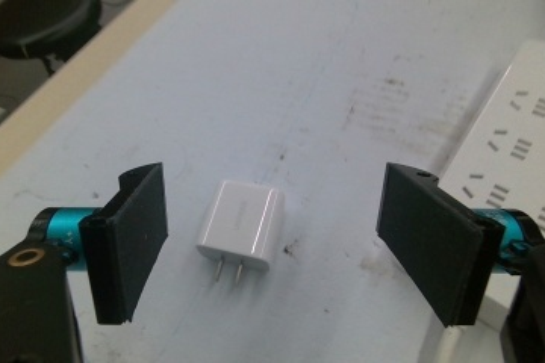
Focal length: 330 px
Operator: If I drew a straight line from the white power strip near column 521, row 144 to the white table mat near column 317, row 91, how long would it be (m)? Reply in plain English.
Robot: I get 0.15 m.
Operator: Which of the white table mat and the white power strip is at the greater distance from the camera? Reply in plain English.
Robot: My answer is the white table mat.
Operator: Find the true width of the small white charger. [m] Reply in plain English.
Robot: Probably around 0.05 m.
